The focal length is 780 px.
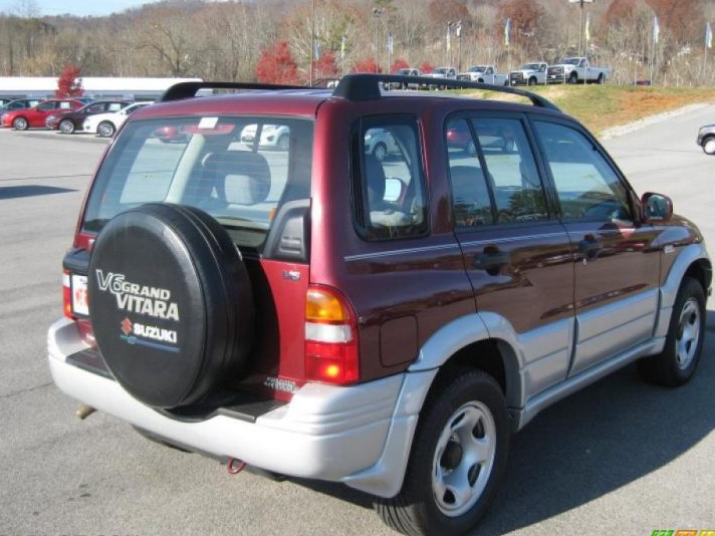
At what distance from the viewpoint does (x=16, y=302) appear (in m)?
7.51

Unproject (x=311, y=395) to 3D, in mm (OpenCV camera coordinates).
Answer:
(-172, 483, 2923)

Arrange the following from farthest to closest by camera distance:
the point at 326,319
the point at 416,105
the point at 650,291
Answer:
1. the point at 650,291
2. the point at 416,105
3. the point at 326,319

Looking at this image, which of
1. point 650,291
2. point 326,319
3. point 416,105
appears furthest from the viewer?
point 650,291

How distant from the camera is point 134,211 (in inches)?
122

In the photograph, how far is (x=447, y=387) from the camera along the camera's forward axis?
333 centimetres

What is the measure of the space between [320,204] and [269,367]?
0.69 metres

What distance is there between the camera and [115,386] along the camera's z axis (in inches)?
135

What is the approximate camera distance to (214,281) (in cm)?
292

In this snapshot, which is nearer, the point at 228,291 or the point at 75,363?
the point at 228,291

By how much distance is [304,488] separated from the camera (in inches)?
155

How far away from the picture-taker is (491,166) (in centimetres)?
387

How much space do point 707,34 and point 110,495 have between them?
2875 inches

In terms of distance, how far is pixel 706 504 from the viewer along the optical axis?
384 centimetres

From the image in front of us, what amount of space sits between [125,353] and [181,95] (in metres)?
1.61

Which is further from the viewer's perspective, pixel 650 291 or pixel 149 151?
pixel 650 291

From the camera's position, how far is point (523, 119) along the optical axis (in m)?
4.20

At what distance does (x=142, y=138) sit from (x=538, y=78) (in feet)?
186

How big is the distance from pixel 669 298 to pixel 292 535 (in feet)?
10.1

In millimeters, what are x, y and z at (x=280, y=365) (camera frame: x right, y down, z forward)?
(-307, 391, 3094)

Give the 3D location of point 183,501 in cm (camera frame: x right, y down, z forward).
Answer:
(-85, 114, 377)

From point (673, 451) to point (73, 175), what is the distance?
61.6 feet
